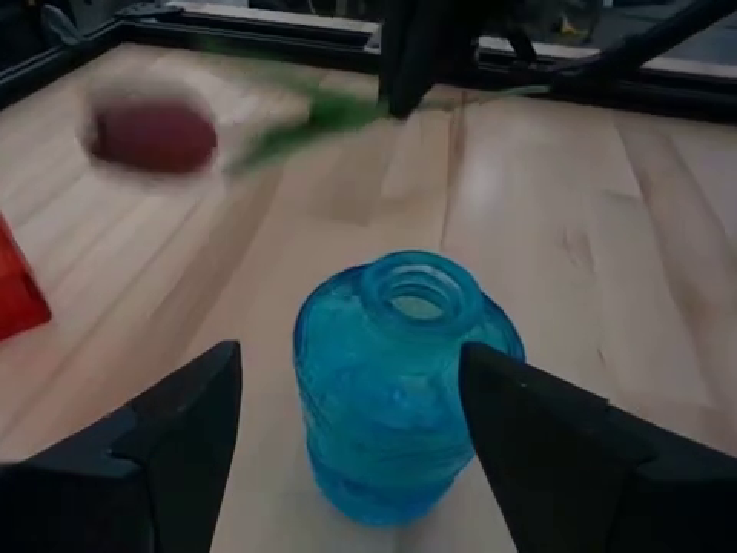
what's the side-to-side gap from the fingers to the vase seen at (x=407, y=383)
Answer in centimetres. Format: JSON Positive means left.
=> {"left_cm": -1.8}
Robot, how far forward along the gripper's axis is the vase seen at (x=407, y=383) from your fingertips? Answer in centimetres. Format: JSON
=> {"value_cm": 3.1}
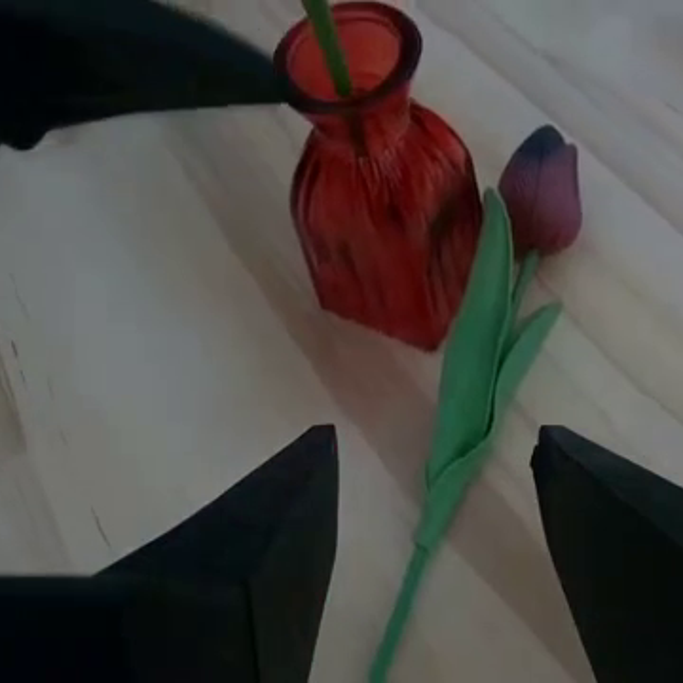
what's the side-to-side gap from the fingers to the maroon tulip
Answer in centimetres. Format: JSON Positive means left.
=> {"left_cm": -4.6}
Robot, how far forward along the gripper's axis is the maroon tulip from your fingertips? Answer in centimetres. Format: JSON
=> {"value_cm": 12.8}
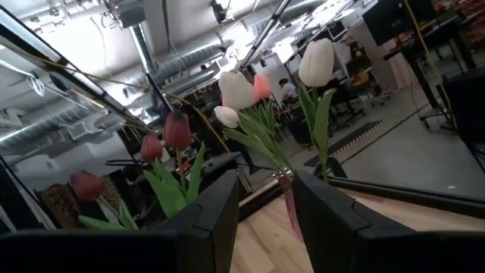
what's the side-to-side gap from the fingers to the white tulips
Answer in centimetres. Format: JSON Positive means left.
=> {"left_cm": -5.8}
Robot, how far forward along the gripper's axis is the white tulips from your fingertips? Answer in centimetres. Format: JSON
=> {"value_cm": 15.0}
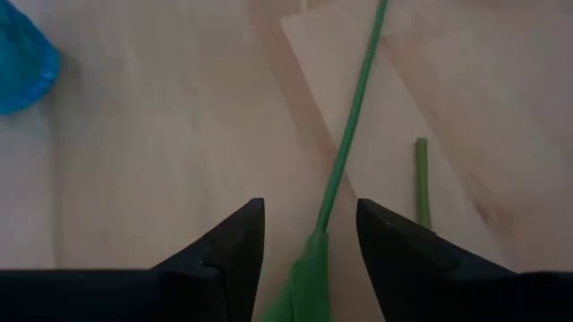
what's the side-to-side gap from the fingers to the long stem seen at (x=345, y=153)
Answer in centimetres. Format: JSON Count left as positive.
=> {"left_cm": -1.7}
Robot, how far forward along the gripper's axis is the long stem seen at (x=345, y=153) from your fingertips? Answer in centimetres. Format: JSON
=> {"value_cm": 3.6}
